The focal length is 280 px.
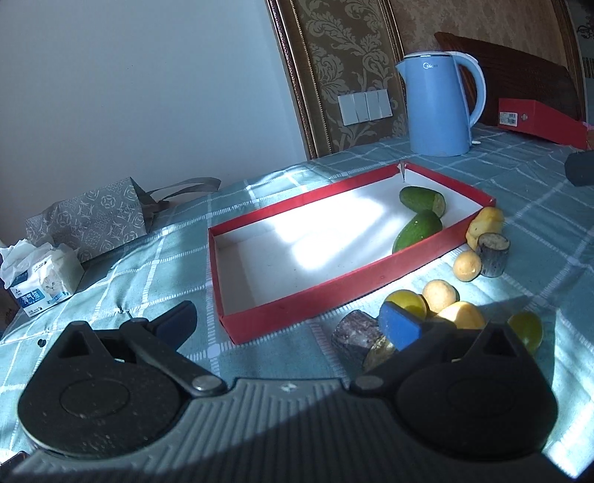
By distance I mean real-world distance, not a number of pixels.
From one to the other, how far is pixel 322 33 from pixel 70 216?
770 millimetres

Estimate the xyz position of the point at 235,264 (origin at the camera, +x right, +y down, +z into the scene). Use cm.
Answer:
(-6.3, 3.4, 32.6)

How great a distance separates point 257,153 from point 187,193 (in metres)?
0.258

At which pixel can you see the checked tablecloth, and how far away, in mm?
(520, 178), 345 mm

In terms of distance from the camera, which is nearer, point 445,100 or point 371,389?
point 371,389

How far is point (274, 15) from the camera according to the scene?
557 mm

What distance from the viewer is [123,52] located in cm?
55.3

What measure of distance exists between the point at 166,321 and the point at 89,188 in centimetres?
80.9

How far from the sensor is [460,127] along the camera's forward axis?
19.05 inches

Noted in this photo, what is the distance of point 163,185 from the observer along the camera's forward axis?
0.736m

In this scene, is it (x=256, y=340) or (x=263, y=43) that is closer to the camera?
(x=256, y=340)

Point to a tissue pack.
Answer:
[41, 278]

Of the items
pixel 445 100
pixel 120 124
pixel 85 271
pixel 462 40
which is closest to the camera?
pixel 85 271

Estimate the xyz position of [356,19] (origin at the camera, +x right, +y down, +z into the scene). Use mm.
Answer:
(206, -644, 621)

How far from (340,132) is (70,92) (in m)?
0.830

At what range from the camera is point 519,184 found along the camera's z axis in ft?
1.080

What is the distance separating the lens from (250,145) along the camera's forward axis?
2.479 ft

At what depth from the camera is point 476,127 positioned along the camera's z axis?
2.232 ft

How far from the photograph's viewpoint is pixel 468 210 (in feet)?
0.965

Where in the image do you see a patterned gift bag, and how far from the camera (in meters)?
[92,219], 0.445 meters
